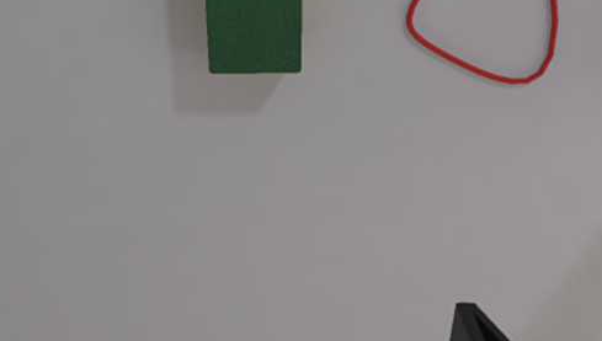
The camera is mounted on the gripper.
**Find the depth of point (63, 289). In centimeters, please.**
Around 53.9 cm

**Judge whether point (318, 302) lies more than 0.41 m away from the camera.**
Yes

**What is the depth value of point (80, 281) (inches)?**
Around 21.1 in

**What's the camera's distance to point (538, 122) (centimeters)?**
Around 48.4 cm

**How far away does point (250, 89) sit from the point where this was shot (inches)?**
Around 18.2 in

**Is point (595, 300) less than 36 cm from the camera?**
No

